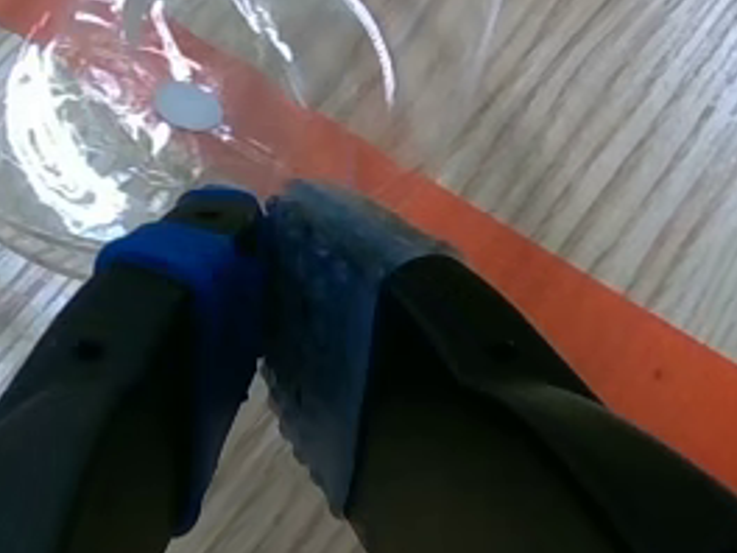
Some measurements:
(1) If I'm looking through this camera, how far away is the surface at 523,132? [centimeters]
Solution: ~19.0 cm.
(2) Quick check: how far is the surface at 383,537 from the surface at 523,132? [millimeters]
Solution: ~97 mm.
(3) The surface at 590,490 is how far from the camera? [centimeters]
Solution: ~7.8 cm.
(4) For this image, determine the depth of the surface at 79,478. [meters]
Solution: ~0.075 m.
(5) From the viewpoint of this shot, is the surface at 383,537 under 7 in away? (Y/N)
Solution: Y.
